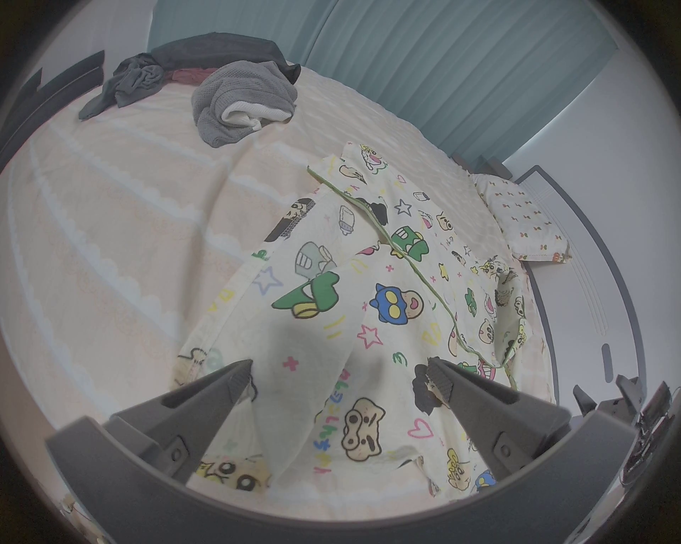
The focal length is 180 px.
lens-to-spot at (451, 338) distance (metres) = 0.180
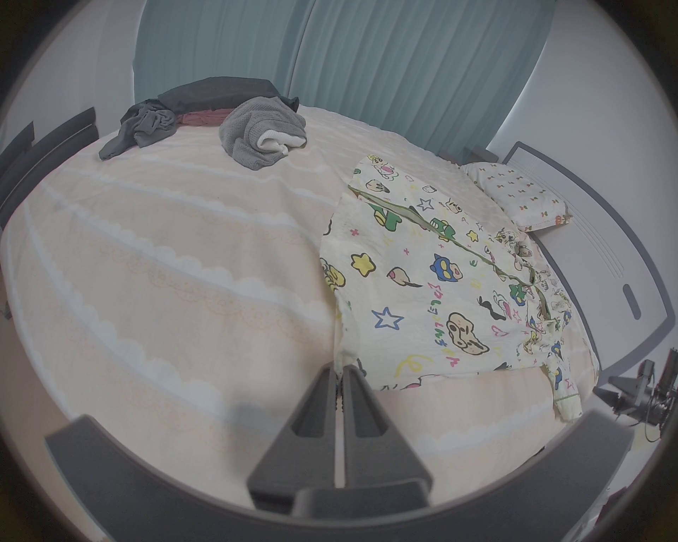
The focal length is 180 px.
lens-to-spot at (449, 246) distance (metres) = 0.233
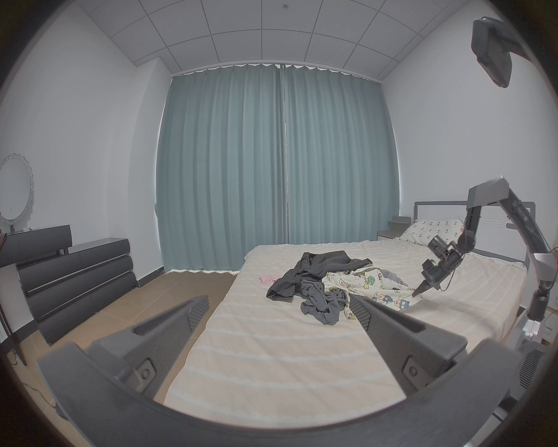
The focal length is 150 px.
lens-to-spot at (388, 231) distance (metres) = 1.862
